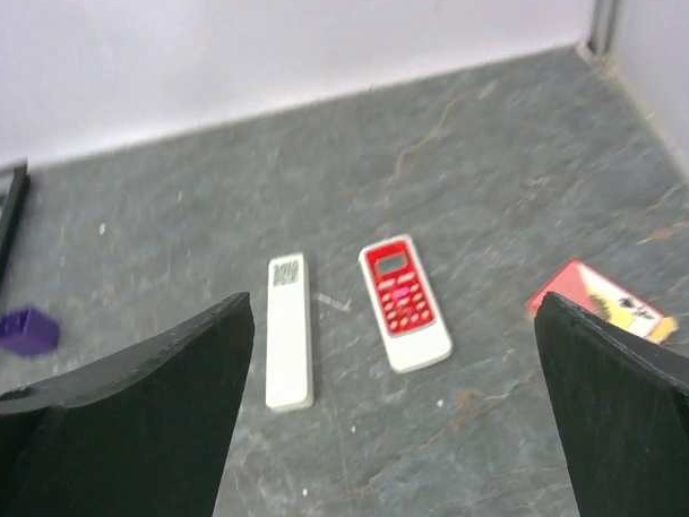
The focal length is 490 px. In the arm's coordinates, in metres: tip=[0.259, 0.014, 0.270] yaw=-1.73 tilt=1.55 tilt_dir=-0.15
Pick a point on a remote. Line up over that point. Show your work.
Remote: at (416, 341)
Spot straight below the gripper: (457, 488)
Gap right in the image ≈ -0.025 m
Gap up in the image ≈ 0.111 m
Image right, in the arm's axes = (cos(yaw), sin(yaw)) = (cos(-1.73), sin(-1.73)) = (-0.159, -0.987)
Image up, in the arm's axes = (-sin(yaw), cos(yaw)) = (0.987, -0.159)
Move = gap right × image right + gap up × image up = -0.025 × (-0.159, -0.987) + 0.111 × (0.987, -0.159) = (0.114, 0.007) m
Target = tip + move = (0.259, 0.014) + (0.114, 0.007) = (0.373, 0.021) m
Length of the move = √(0.114² + 0.007²) = 0.114 m
Lined up to begin with (within 0.02 m)? 0.114 ≥ 0.02, so no
